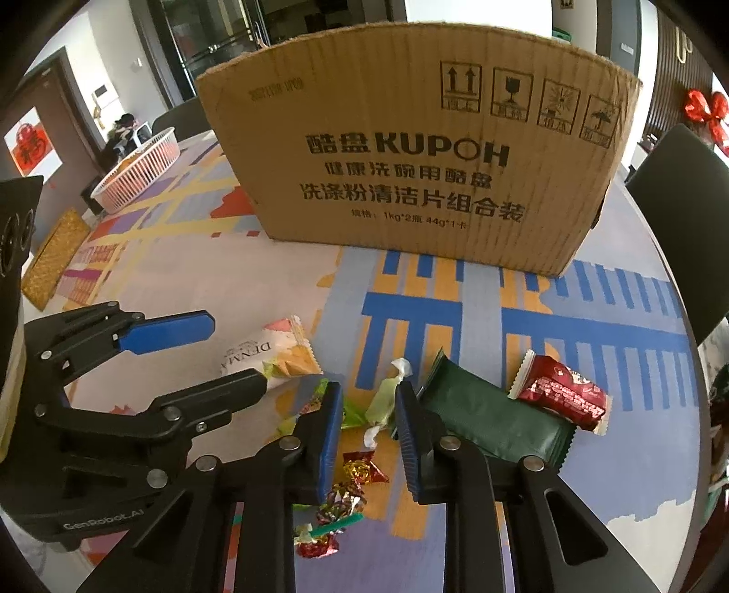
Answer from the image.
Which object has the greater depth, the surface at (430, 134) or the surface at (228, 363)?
The surface at (228, 363)

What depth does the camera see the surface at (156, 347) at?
12.1 cm

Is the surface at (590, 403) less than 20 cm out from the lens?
Yes

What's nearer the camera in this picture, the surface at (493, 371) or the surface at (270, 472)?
The surface at (270, 472)

